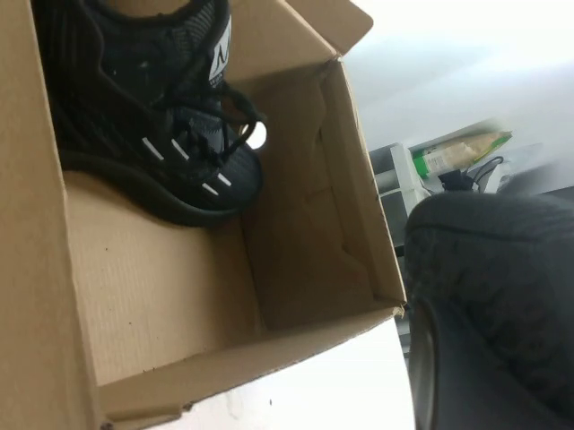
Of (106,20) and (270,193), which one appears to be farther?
(270,193)

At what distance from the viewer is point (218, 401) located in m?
0.390

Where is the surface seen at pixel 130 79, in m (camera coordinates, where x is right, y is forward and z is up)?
(-0.074, 0.265, 0.072)

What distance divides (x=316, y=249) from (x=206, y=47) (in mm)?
216

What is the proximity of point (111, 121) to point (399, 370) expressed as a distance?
0.639 metres

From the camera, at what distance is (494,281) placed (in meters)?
0.097

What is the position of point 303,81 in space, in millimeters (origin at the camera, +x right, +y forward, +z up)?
(17, 457, 123)

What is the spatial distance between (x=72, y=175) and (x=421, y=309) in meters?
0.263

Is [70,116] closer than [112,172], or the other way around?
[70,116]

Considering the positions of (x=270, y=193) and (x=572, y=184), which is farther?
(x=572, y=184)

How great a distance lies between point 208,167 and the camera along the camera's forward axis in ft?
1.113

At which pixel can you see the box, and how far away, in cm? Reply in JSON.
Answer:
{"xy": [305, 252], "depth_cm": 45.1}

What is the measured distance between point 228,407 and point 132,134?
22.2 cm

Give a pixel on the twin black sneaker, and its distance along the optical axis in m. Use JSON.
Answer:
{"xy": [153, 117], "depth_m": 0.275}

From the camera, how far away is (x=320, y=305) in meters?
0.443

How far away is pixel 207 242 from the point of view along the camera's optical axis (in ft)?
1.398

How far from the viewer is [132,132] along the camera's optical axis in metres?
0.269

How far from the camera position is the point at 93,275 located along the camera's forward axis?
0.313m

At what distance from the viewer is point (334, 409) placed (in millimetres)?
560
